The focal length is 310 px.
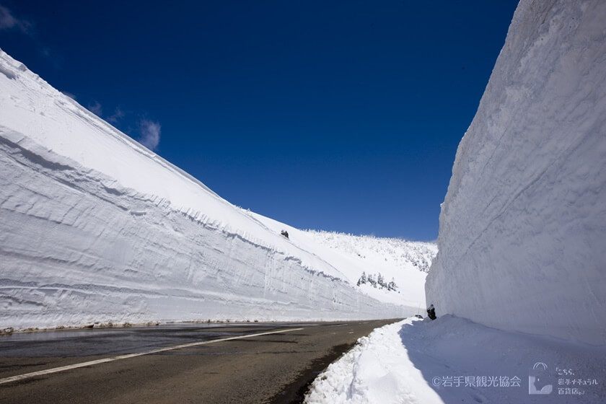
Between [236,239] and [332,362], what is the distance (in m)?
17.6

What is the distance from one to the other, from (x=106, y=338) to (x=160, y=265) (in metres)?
8.53

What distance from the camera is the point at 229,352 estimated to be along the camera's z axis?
633cm

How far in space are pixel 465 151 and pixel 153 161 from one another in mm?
20012

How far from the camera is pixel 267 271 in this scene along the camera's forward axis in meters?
25.6

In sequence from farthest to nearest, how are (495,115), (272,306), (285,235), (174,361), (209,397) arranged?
(285,235) > (272,306) > (495,115) > (174,361) > (209,397)

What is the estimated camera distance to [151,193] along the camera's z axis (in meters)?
16.6

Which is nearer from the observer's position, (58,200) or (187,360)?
(187,360)

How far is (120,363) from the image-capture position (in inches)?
182

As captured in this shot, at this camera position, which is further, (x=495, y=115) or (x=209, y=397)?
(x=495, y=115)

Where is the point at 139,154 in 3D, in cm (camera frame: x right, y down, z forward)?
(-1117, -328, 2153)

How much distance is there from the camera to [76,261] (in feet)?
38.5

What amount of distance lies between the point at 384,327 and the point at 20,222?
13.6 metres

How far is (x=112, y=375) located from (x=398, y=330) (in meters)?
9.68

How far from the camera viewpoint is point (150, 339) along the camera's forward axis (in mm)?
7730

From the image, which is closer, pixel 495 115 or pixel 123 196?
pixel 495 115

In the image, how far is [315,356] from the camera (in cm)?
675

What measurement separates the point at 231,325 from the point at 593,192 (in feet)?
48.6

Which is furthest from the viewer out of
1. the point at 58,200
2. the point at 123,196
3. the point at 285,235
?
the point at 285,235

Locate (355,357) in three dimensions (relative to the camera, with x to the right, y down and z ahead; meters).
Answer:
(0.97, 2.89, 5.86)

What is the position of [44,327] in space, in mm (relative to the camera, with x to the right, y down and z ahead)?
(-8309, 4021, 10117)

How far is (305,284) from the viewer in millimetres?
30828

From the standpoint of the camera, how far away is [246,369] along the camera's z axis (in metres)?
4.96
